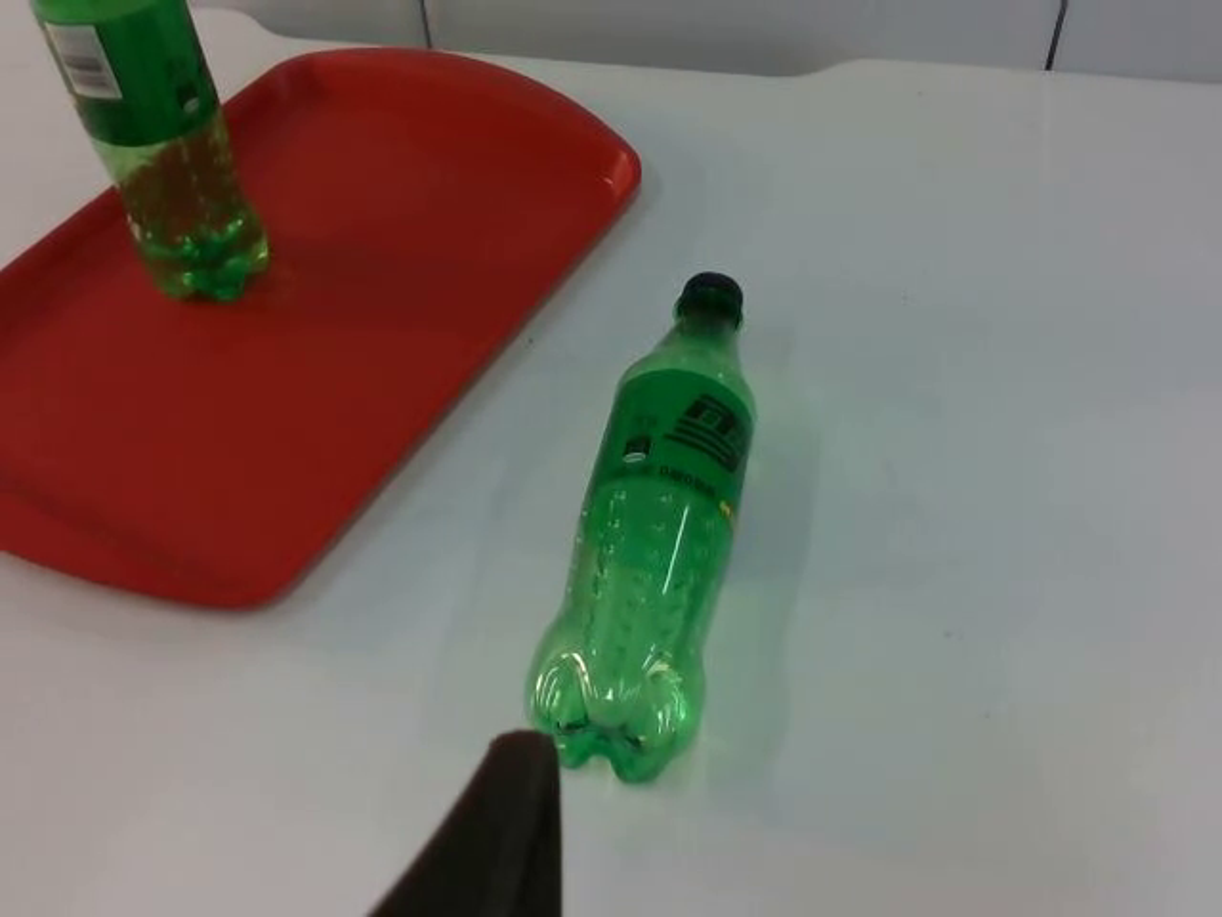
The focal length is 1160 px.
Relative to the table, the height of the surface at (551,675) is 0.037 m.
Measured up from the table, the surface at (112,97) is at 0.124 m.
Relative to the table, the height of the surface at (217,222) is 0.048 m.
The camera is 0.392 m above the table.
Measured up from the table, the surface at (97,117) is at 0.114 m.
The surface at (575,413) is 0.000 m above the table.
